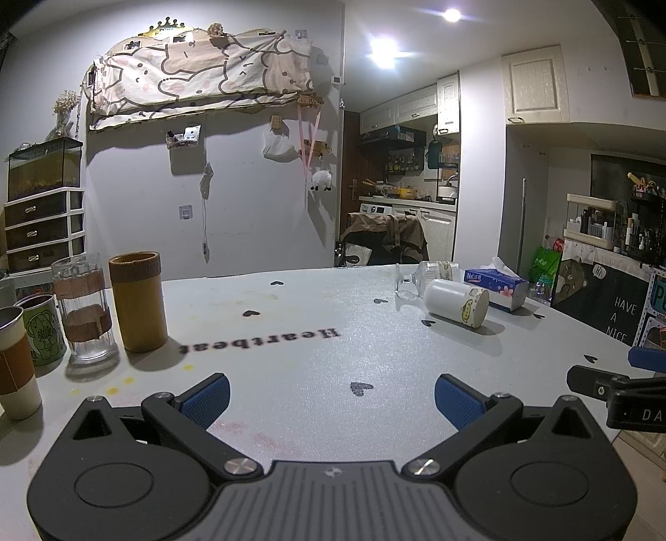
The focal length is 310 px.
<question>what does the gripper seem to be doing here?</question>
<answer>it's open and empty over a table with cups on it, so it may be about to pick something up, but the exact task isn't clear.</answer>
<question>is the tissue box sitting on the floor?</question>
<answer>no, it's on the table</answer>
<question>Between the spot at pixel [377, 80] and the brown wooden cup located at [138, 302], which is further from where the shot was taken?</question>
<answer>The spot at pixel [377, 80] is farther.</answer>
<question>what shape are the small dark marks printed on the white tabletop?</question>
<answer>hearts</answer>
